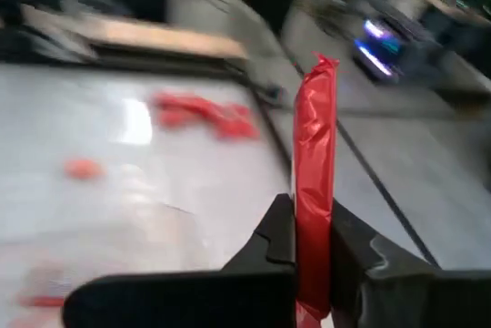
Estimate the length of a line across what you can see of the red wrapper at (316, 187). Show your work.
True size ≈ 1.0 cm
Endpoints: (294, 186), (331, 188)
Size in pixels = √((331 − 294)² + (188 − 186)²) = 37 px
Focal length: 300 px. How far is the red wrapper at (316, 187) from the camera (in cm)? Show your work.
Distance from the camera = focal length × true size ÷ size in pixels = 300 × 1.0 ÷ 37 = 8.1 cm
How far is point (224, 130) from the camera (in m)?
0.481
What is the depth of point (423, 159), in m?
2.313
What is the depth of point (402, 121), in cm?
263.2
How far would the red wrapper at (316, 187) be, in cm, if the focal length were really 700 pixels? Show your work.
Distance from the camera = focal length × true size ÷ size in pixels = 700 × 1.0 ÷ 37 = 18.9 cm
